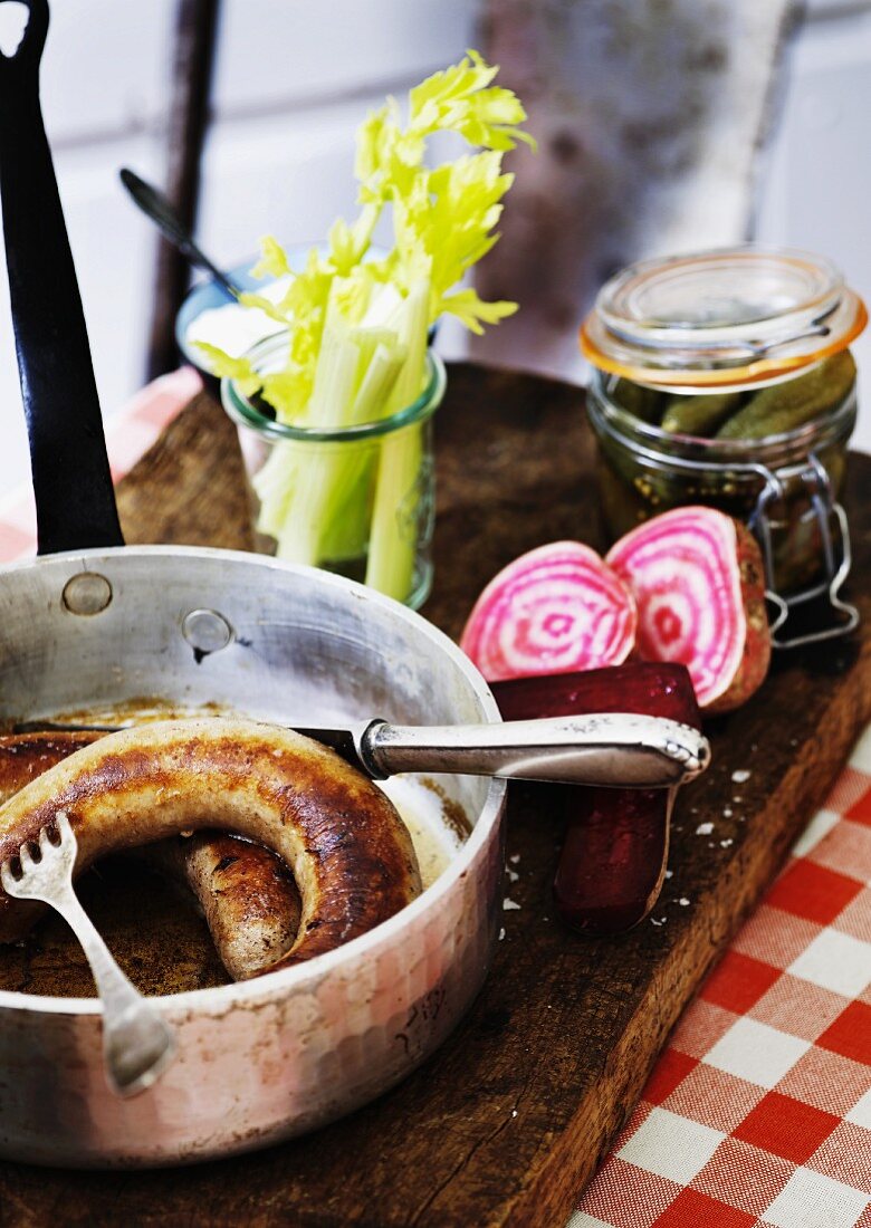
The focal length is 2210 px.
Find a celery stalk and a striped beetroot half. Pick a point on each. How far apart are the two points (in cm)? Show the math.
Celery stalk: pixel (401, 464), depth ≈ 72.9 cm
Striped beetroot half: pixel (698, 601), depth ≈ 70.4 cm
Offset across the image ≈ 10.5 cm
Depth offset = 72.9 - 70.4 = 2.5 cm
Distance = √(offset across the image² + depth offset²) = √(10.5² + 2.5²) = 10.8 cm
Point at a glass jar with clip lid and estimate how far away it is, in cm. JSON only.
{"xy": [733, 410], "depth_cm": 72.9}
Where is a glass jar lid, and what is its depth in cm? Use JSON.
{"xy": [721, 318], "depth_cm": 74.8}
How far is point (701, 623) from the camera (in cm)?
70.3
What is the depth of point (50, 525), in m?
0.660
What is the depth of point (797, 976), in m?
0.655
